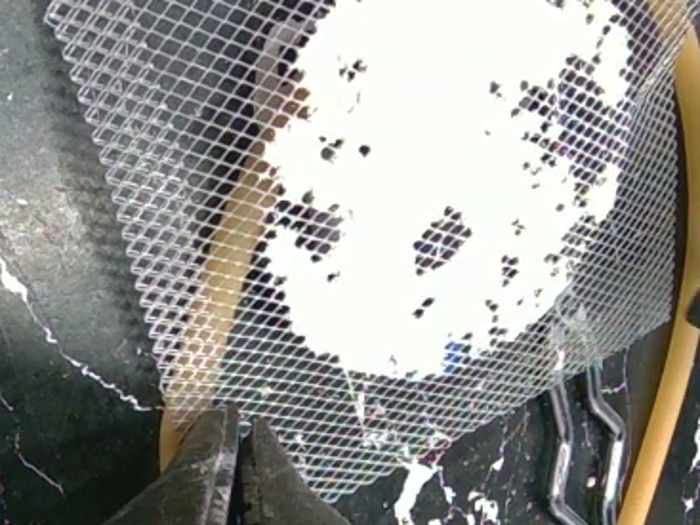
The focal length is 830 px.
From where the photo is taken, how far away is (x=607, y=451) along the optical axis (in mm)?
246

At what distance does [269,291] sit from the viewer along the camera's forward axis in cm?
14.5

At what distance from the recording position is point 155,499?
0.100 meters

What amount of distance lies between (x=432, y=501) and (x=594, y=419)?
66mm

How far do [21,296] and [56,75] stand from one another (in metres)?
0.033

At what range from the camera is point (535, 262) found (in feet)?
0.569

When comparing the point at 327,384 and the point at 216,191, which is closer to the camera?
the point at 216,191

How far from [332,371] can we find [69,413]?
0.053 metres

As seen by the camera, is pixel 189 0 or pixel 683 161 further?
pixel 683 161

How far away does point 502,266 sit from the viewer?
6.67 inches

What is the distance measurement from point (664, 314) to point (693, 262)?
1.7 centimetres

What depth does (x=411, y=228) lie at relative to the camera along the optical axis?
154mm

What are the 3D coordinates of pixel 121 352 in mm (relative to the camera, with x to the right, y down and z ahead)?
(-38, 15, 132)

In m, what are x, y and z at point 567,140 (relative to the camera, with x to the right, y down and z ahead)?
(0.041, -0.023, 0.166)

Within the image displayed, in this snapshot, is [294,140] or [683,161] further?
[683,161]

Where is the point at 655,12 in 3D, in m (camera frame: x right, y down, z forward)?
(0.069, -0.057, 0.204)

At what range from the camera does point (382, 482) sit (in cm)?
18.4

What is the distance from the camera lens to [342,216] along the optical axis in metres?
0.146

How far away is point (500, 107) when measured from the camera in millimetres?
156

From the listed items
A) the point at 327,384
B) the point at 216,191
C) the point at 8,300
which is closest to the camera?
the point at 8,300

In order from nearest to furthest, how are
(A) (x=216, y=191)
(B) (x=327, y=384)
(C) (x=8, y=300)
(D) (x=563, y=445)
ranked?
(C) (x=8, y=300)
(A) (x=216, y=191)
(B) (x=327, y=384)
(D) (x=563, y=445)

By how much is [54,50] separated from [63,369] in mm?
48

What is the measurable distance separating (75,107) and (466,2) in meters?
0.072
